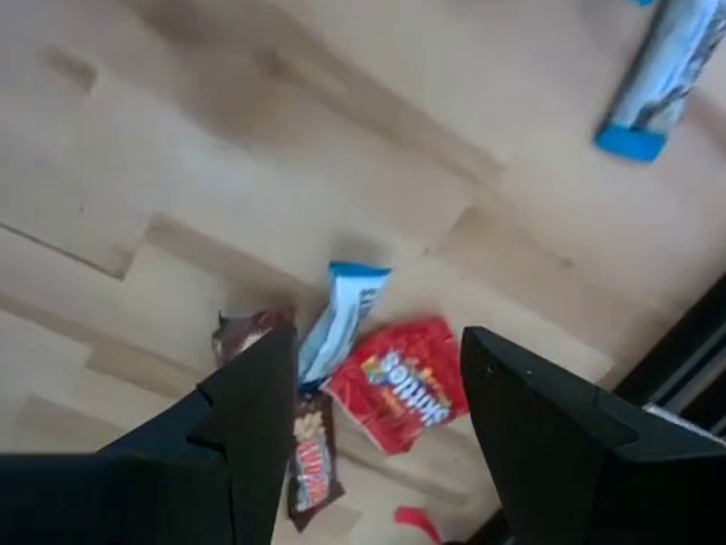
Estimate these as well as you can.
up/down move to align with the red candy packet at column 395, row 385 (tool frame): down by 10 cm
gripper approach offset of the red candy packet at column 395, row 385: 14 cm
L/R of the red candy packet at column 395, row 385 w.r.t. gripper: right
